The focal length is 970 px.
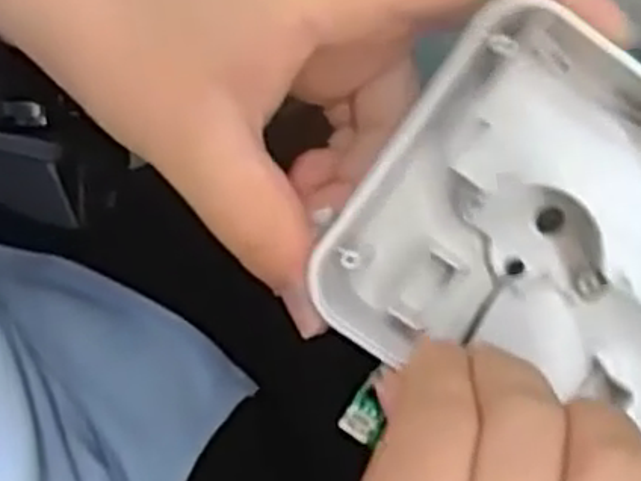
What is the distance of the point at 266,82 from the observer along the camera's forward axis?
0.260 meters

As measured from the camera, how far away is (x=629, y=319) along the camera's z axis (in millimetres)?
274

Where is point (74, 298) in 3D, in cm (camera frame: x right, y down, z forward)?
(-9.9, 2.5, 43.8)

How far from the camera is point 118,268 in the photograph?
47.0 cm

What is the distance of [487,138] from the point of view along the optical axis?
27.3cm

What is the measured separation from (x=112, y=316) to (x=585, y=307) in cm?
22.7

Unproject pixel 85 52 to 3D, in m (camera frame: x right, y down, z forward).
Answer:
(-0.057, -0.047, 0.267)

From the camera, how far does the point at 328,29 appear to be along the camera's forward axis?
25.1 cm

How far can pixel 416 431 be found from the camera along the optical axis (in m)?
0.211

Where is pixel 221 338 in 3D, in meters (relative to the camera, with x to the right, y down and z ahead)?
(-0.042, 0.044, 0.457)

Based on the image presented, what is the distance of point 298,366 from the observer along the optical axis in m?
0.447

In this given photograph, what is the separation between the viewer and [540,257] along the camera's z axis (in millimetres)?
276

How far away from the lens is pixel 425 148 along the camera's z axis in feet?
0.905
